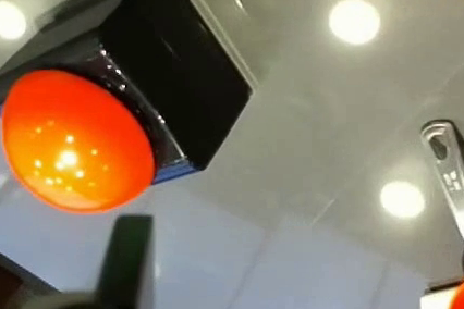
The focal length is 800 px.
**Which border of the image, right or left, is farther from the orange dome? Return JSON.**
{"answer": "right"}

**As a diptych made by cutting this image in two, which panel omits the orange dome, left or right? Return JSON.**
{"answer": "right"}

